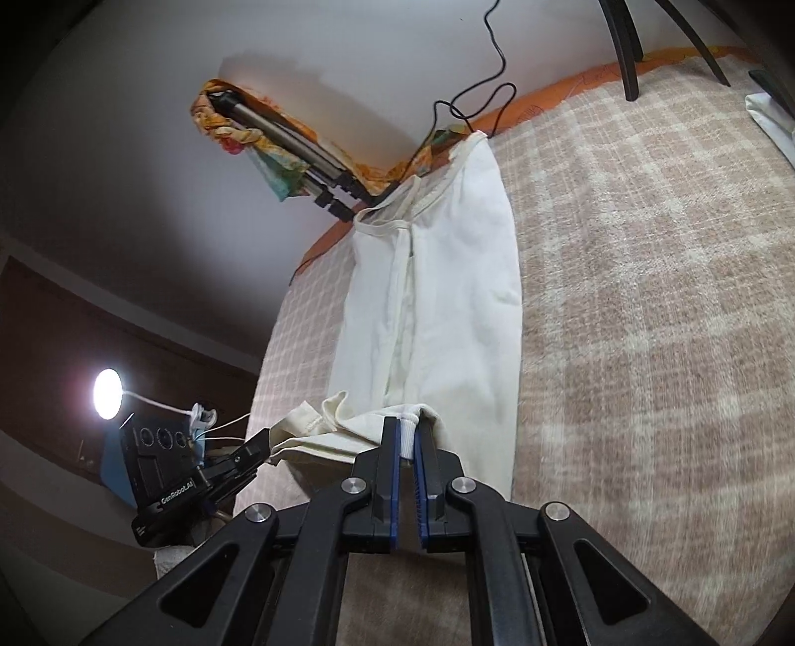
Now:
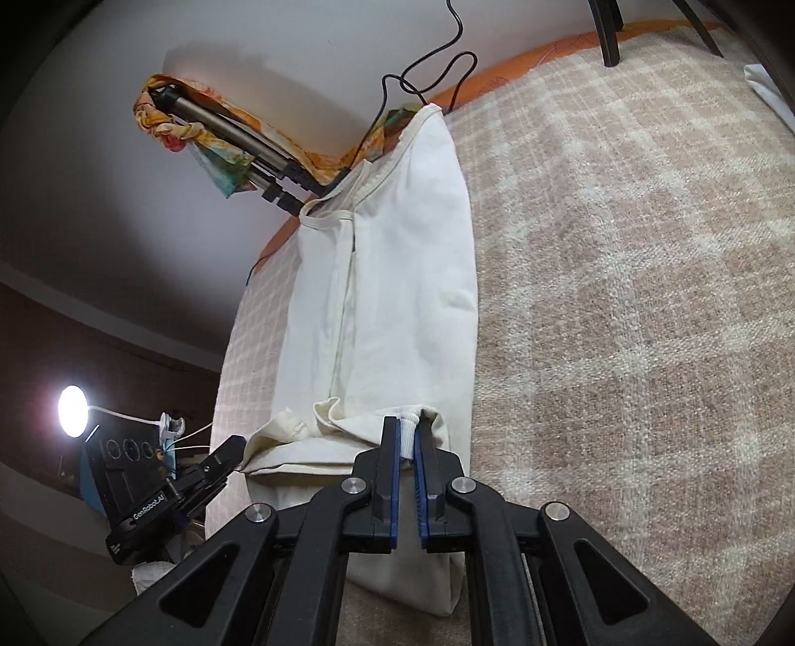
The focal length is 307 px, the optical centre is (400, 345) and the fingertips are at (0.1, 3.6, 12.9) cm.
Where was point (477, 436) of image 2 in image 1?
[522, 400]
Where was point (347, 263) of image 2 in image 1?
[404, 266]
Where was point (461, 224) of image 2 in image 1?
[507, 238]
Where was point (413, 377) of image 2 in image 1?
[470, 357]
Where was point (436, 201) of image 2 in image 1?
[485, 218]
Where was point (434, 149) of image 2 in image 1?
[482, 171]
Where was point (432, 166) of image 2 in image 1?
[481, 186]
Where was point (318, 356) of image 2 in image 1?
[378, 345]
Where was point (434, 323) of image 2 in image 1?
[487, 315]
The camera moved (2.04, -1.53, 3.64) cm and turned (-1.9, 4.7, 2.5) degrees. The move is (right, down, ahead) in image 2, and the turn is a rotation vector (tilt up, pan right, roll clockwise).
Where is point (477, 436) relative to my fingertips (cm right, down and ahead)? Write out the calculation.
Same point in image 1: (522, 400)
Lens distortion: small
Corrected for the turn = (522, 400) rotated by (1.9, -4.7, -2.5) degrees = (495, 383)
Shift in y = 383 - 436 = -53 px
Pixels from centre = 383 - 345 = 38 px
Depth = (focal length × move down - pixels from centre × move ahead) / shift = (307 × (-1.53) - 38 × 3.64) / (-53) = (-469.71 - 138.32) / (-53) = -608.03 / (-53) = 11.5 cm
Right of the camera ≈ 3.0 cm
Down from the camera ≈ 3.6 cm
From the fingertips = (right, down, depth) - fingertips = (3.0, 3.6, 11.5) - (0.1, 3.6, 12.9) = (2.9, 0.0, -1.4) cm
Is that point where the fingertips would close? maybe
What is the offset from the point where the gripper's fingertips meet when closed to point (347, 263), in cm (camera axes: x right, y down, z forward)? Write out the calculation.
Same point in image 1: (404, 266)
Lens distortion: too large to triangulate
Estimated depth ≈ 23.5 cm
Right of the camera ≈ -4.2 cm
Down from the camera ≈ -6.5 cm
From the fingertips = (right, down, depth) - fingertips = (-4.2, -6.5, 23.5) - (0.1, 3.6, 12.9) = (-4.3, -10.1, 10.6) cm
Is that point where the fingertips would close? no
